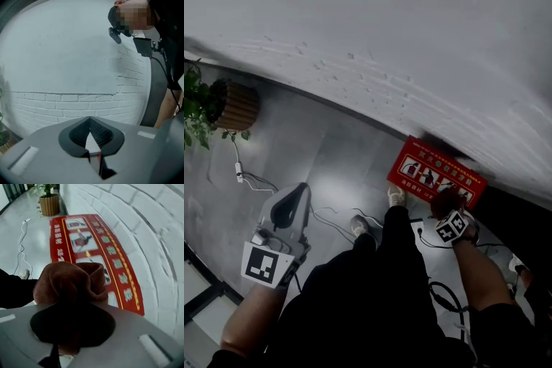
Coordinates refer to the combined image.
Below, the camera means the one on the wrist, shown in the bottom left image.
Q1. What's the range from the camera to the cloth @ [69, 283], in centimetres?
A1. Looks like 9.1 centimetres.

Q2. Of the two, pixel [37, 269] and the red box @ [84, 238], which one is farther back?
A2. Pixel [37, 269], I'd say.

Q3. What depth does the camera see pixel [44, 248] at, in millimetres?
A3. That's 617 millimetres.

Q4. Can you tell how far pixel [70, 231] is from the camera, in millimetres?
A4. About 142 millimetres from the camera.

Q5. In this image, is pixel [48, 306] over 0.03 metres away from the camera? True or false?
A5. true

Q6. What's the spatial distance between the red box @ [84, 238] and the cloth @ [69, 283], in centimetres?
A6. Approximately 11.9 centimetres.

